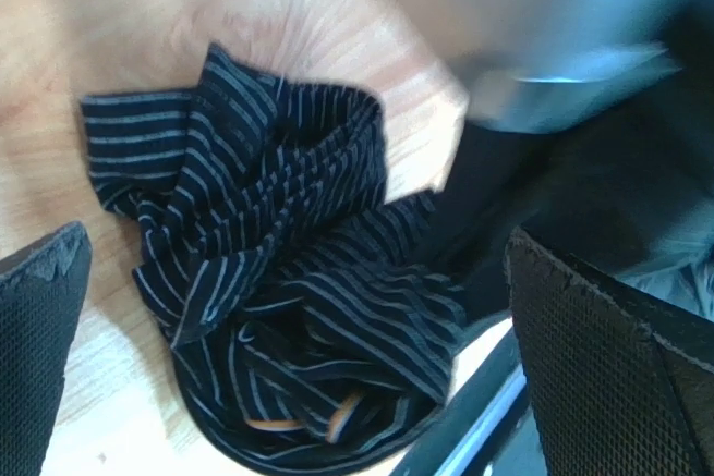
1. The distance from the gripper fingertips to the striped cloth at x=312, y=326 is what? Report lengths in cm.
3.3 cm
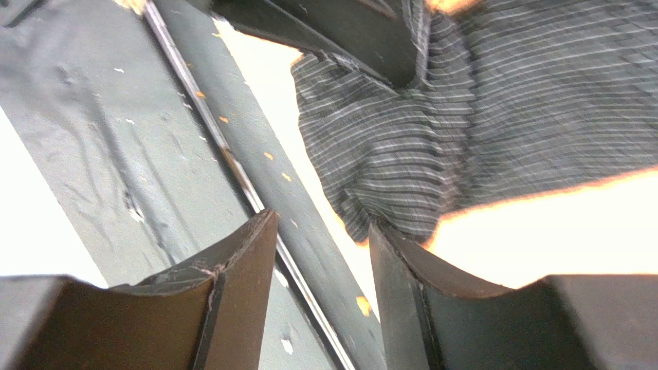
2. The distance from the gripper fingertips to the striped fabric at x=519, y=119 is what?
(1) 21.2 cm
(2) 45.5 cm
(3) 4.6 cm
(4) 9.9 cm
4
